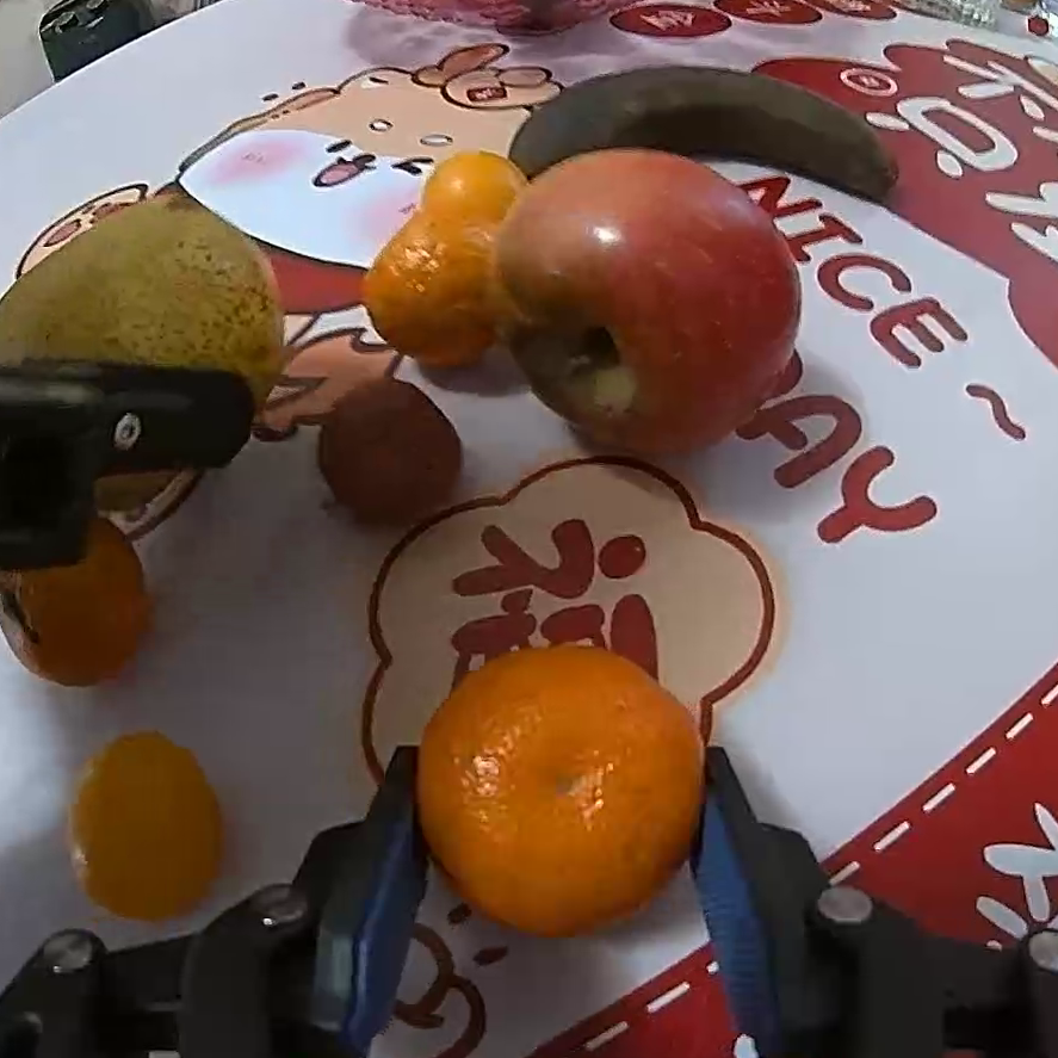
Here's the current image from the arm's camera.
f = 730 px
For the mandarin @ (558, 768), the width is 4.0 centimeters.
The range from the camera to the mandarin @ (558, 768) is 9.5 centimeters.
